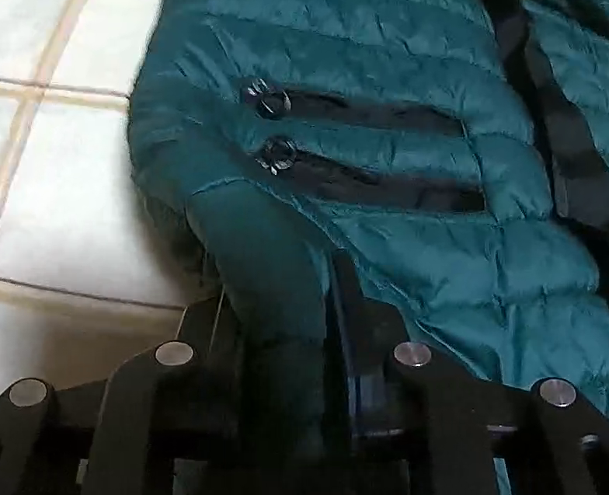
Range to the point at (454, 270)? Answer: 18.3 cm
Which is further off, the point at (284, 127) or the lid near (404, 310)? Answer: Not in this picture
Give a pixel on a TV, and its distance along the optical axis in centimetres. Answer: Not in frame
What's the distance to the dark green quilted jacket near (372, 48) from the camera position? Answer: 23.3 cm
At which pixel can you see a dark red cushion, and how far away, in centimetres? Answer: Not in the image
